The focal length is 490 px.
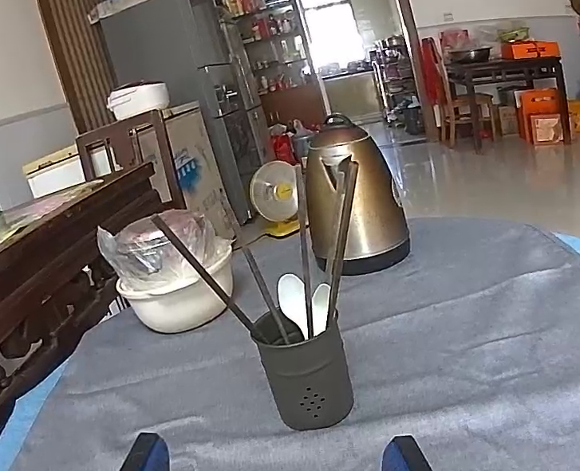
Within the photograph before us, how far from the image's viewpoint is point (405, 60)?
468.0 centimetres

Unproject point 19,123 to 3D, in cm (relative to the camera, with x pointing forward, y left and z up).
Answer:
(212.1, 131.2, 60.2)

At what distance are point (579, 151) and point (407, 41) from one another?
6.459 feet

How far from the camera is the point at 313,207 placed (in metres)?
0.76

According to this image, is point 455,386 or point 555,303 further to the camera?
point 555,303

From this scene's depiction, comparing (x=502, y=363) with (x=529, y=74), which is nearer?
(x=502, y=363)

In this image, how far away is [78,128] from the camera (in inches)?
103.10

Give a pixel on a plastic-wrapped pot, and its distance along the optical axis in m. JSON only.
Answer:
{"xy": [175, 287], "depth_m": 0.654}

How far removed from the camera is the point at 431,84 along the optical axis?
175.00 inches

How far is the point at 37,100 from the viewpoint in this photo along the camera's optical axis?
2283 millimetres

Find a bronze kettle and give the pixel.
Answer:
(358,195)

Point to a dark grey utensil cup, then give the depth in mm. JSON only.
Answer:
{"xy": [308, 378], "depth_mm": 418}

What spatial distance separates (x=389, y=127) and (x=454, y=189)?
6.843 ft

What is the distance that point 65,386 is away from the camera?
613 millimetres

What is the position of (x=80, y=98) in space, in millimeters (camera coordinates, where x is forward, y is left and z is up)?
(2666, 1225, 856)

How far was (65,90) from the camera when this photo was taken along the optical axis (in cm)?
254.3

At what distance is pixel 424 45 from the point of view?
4.34 meters

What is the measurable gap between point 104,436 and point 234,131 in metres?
3.00

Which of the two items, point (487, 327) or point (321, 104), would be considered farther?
point (321, 104)

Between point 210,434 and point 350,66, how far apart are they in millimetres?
4834
